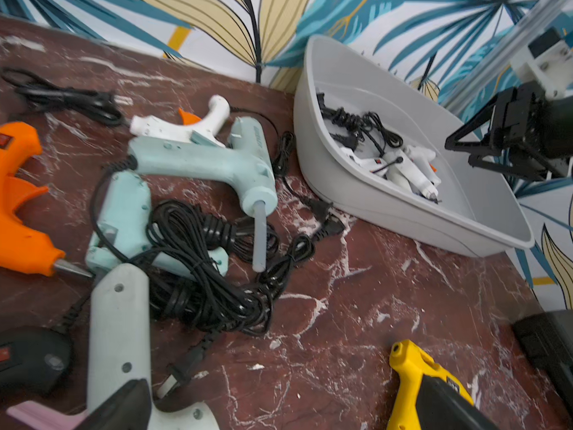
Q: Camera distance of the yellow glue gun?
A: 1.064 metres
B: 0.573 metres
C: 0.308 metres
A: C
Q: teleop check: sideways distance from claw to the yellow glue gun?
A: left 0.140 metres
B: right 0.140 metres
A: B
